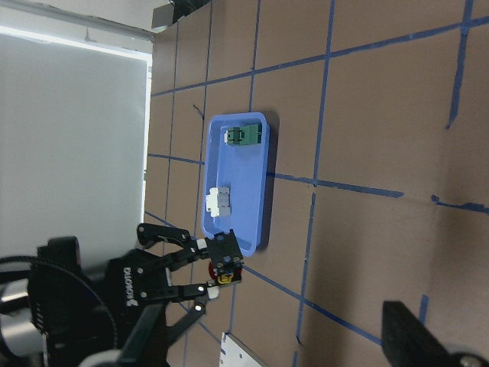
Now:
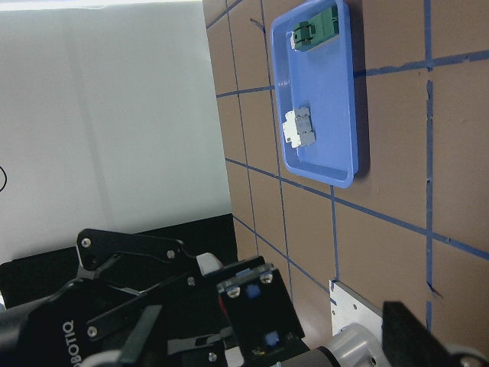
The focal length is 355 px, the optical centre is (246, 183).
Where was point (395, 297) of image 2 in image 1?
[272, 347]
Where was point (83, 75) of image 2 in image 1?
[8, 99]
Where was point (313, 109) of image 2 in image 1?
[232, 190]
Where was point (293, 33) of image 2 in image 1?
[227, 132]
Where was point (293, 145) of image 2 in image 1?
[212, 215]
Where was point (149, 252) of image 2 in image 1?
moved
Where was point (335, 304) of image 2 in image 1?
[224, 354]
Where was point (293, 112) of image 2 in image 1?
[216, 188]
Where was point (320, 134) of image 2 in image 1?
[235, 210]
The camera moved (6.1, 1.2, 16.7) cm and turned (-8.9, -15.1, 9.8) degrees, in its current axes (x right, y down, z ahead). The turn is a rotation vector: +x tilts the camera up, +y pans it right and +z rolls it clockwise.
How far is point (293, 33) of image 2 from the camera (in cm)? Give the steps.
Match in image 1: (227, 132)
Lens distortion: small
With the camera's turn undone = (227, 132) rotated by (8.9, 15.1, -9.8) degrees = (308, 68)
Shift in y = 68 - 33 = 35 px
Pixels from centre = 68 - 183 = -115 px
Depth = (focal length × move down - pixels from centre × move ahead) / shift = (355 × 1.2 - (-115) × 16.7) / 35 = (426 - (-1920.5)) / 35 = 2346.5 / 35 = 67.0 cm
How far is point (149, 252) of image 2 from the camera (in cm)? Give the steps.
Match in image 1: it moved, so can't triangulate
Depth by eye ≈ 22.0 cm
